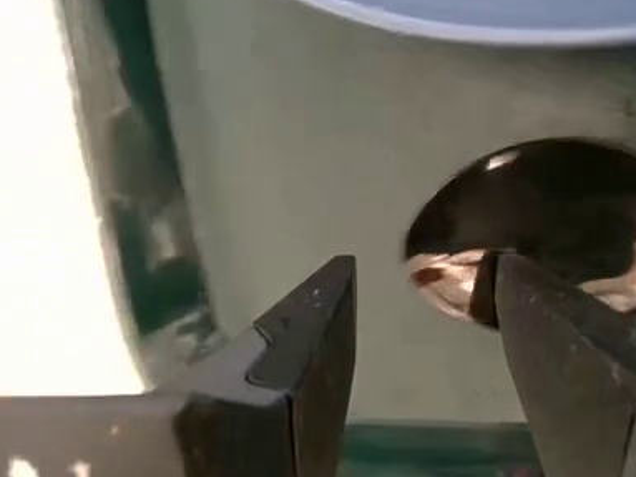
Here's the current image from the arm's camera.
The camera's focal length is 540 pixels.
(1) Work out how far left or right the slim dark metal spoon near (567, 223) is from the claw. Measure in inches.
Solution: right 1.1 in
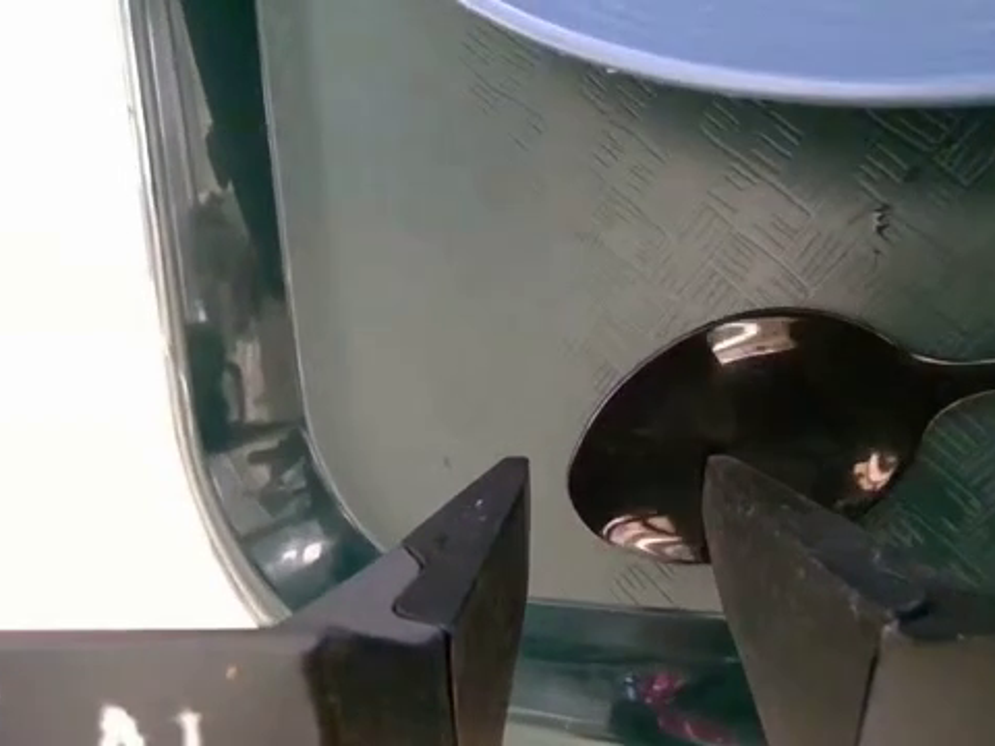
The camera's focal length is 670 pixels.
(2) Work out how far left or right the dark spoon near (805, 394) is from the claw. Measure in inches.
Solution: right 1.2 in
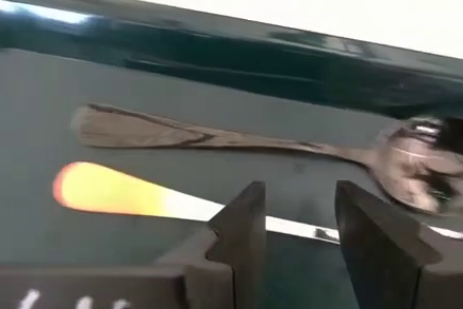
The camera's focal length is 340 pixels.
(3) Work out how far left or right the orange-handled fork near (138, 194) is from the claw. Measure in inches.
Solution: left 2.3 in
